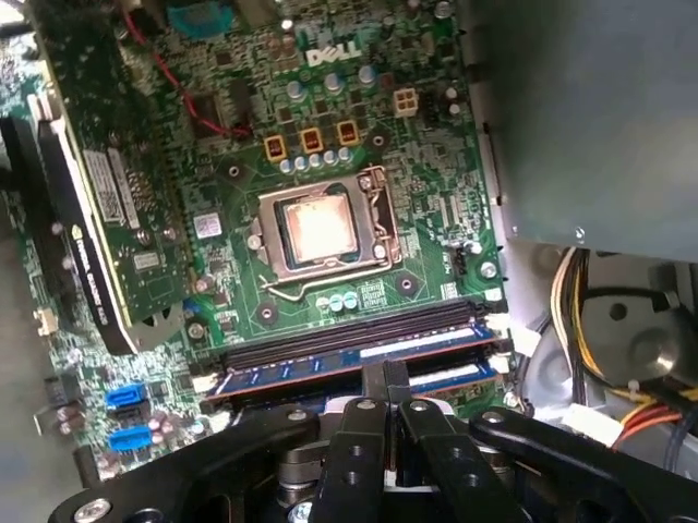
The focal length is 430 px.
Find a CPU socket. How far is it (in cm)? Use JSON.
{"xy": [323, 233], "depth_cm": 21.9}
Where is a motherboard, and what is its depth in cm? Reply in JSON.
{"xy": [273, 223], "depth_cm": 21.9}
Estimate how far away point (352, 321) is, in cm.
22.7
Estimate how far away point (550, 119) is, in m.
0.16
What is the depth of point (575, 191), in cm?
15.6
